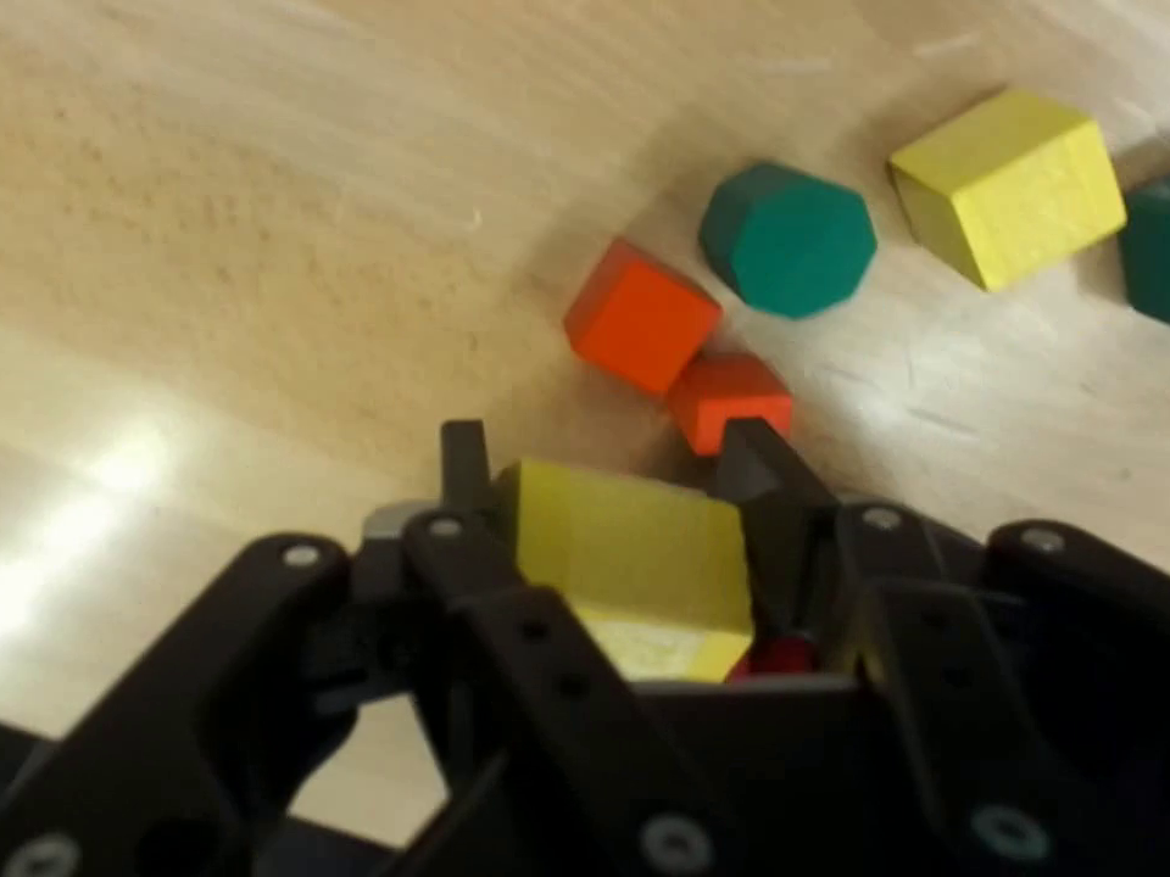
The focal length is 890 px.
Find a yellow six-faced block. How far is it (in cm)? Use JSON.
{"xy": [1006, 178], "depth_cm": 23.7}
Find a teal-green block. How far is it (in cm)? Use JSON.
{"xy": [790, 241], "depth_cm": 23.9}
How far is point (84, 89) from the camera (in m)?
0.256
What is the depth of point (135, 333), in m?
0.288
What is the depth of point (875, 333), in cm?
29.1
